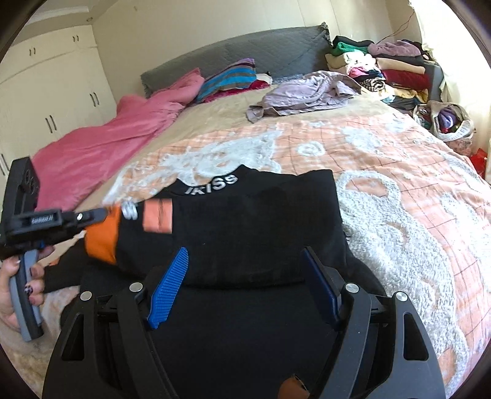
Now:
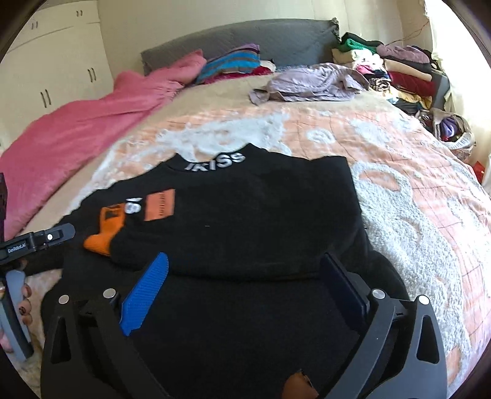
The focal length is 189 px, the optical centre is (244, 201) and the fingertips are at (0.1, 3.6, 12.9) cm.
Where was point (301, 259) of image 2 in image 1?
[286, 266]
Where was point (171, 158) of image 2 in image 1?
[173, 183]
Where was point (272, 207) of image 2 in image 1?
[261, 222]
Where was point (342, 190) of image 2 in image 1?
[325, 203]
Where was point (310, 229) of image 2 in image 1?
[294, 240]
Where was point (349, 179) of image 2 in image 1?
[332, 191]
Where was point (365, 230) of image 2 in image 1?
[347, 239]
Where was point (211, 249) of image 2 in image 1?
[206, 262]
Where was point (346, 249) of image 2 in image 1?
[327, 257]
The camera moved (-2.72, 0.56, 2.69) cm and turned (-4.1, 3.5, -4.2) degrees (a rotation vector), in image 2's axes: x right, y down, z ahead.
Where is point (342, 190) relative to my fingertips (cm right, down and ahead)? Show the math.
In image 1: (325, 203)
Lens distortion: too large to triangulate
Depth ≈ 19.3 cm
Right of the camera ≈ 11.1 cm
Down from the camera ≈ -1.2 cm
Offset = (right, down, depth) - fingertips = (11.1, -1.2, 19.3) - (0.1, 3.6, 12.9) = (11.0, -4.8, 6.4) cm
Between the fingers? no
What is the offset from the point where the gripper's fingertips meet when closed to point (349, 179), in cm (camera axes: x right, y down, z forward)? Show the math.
In image 1: (332, 191)
Lens distortion: too large to triangulate
Depth ≈ 20.4 cm
Right of the camera ≈ 12.8 cm
Down from the camera ≈ -2.7 cm
Offset = (right, down, depth) - fingertips = (12.8, -2.7, 20.4) - (0.1, 3.6, 12.9) = (12.7, -6.3, 7.5) cm
Between the fingers? no
